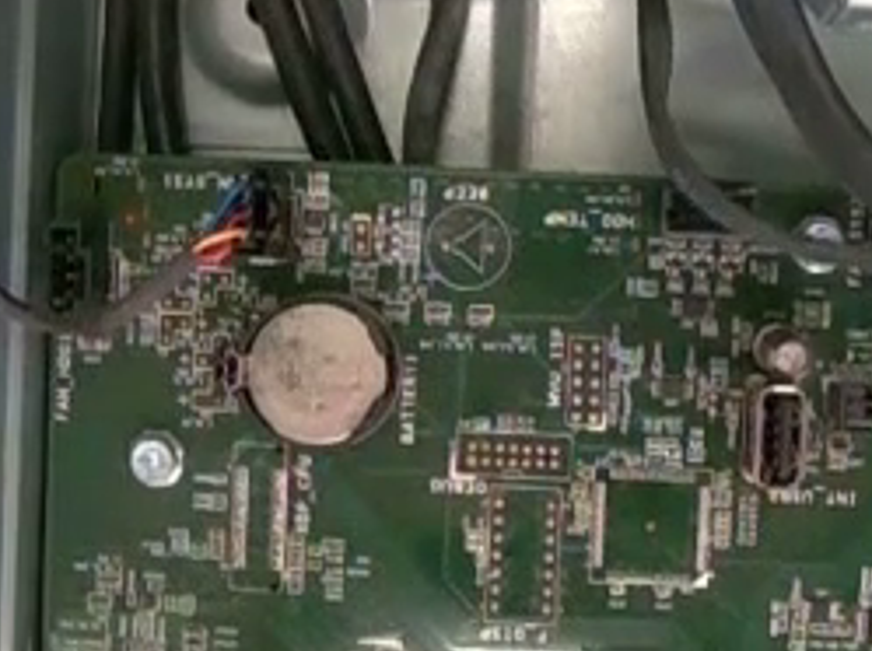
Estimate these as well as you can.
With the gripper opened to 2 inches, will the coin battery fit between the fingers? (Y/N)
Y

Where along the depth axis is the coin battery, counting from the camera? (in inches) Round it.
Depth: 8 inches.

